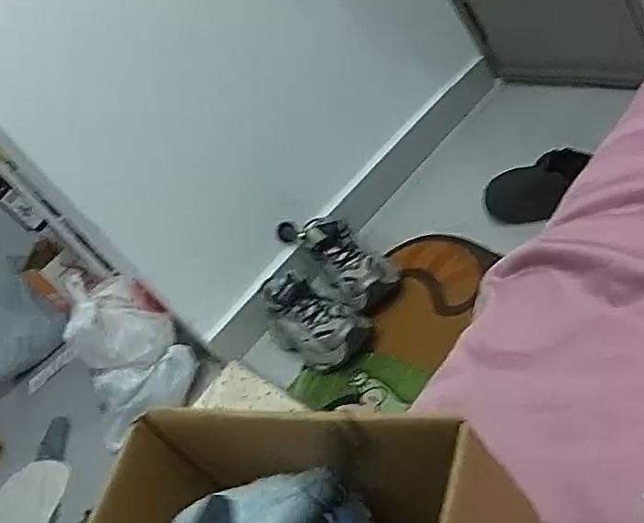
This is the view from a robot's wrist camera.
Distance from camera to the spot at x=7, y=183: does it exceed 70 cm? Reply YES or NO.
YES
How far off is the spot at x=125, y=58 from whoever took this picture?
108.9 cm
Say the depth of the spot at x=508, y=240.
109.7 cm
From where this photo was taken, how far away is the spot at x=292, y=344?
114.0 cm
